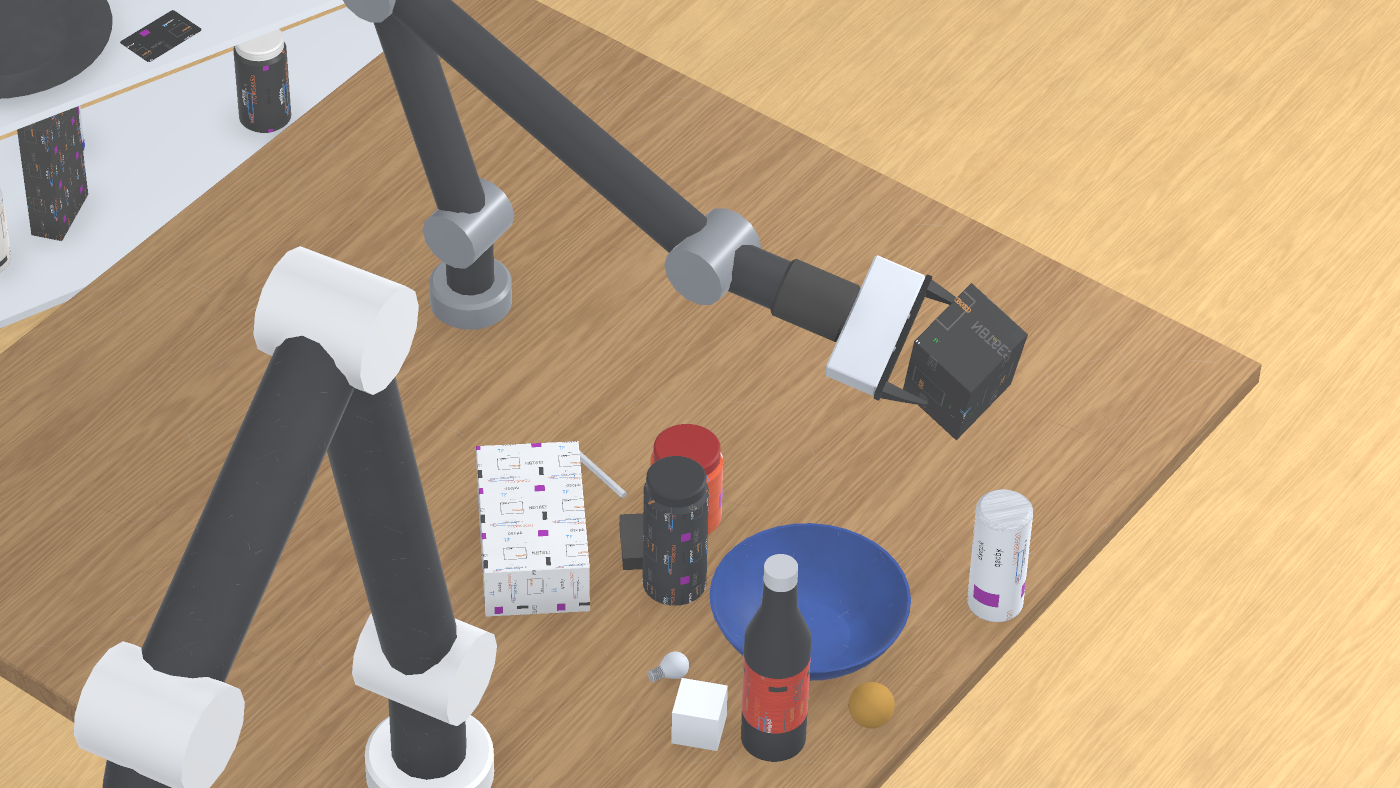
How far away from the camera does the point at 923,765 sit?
4.501 metres

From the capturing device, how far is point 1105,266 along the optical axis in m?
5.081

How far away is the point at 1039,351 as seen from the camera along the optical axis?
408.7 cm

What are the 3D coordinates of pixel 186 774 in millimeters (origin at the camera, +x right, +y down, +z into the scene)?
(-384, 285, 3031)

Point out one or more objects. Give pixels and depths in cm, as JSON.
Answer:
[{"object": "jar", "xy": [675, 530], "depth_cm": 375.3}, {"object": "bulb", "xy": [670, 667], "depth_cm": 375.2}]

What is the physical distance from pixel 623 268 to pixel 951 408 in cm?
53.1

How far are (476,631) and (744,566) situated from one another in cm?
36.8

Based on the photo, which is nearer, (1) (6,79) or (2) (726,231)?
(2) (726,231)

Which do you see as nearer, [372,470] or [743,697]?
[372,470]

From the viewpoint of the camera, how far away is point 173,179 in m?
5.149

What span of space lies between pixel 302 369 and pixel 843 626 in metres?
0.869

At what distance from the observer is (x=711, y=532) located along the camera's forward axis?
3.893 metres

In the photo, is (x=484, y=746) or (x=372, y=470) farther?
(x=484, y=746)

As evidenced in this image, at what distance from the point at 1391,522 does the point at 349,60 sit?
4.947ft

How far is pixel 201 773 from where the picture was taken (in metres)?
3.056

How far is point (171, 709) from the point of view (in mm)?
3024

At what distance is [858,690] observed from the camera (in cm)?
371.2

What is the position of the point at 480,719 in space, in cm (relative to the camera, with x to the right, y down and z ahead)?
(-20.2, 30.0, 373.0)
